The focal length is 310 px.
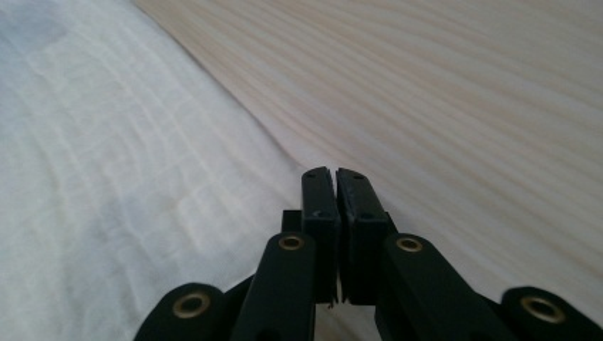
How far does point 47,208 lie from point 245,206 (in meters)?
0.077

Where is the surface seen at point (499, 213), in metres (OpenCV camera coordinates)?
(0.073, 0.016, 0.113)

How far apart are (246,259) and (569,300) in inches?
4.16

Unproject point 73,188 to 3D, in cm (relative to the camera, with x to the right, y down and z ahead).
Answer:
(-9.1, 0.7, 12.3)

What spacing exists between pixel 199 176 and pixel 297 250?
7.1 centimetres

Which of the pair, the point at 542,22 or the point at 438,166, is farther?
the point at 542,22

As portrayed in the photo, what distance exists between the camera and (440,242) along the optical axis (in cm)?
10.9

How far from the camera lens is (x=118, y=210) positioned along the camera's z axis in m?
0.118

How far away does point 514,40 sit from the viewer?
0.155 meters

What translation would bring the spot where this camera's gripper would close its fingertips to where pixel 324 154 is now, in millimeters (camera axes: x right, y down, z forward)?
(1, -13, 15)

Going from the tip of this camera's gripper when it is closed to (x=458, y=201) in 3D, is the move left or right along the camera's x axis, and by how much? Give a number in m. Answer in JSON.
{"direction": "right", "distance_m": 0.050}

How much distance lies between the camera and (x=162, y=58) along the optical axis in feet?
0.509

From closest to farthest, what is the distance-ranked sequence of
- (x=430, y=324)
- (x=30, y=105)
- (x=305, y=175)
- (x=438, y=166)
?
(x=430, y=324), (x=305, y=175), (x=438, y=166), (x=30, y=105)

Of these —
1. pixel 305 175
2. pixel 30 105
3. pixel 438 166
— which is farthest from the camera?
pixel 30 105

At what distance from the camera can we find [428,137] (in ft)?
0.424

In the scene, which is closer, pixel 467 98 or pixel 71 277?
pixel 71 277

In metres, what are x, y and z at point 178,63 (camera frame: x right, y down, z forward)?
(-0.061, -0.054, 0.154)

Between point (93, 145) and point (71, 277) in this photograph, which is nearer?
point (71, 277)

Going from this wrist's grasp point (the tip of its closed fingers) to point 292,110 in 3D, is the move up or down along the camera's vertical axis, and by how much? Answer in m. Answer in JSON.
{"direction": "up", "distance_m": 0.033}

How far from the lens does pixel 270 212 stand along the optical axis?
0.381ft

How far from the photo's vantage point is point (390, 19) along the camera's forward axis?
0.165m

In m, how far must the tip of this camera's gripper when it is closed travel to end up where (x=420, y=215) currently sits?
0.036

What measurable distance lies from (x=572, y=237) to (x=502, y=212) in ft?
0.076

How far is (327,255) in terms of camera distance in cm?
7.6

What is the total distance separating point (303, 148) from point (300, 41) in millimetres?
64

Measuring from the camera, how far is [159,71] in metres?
0.151
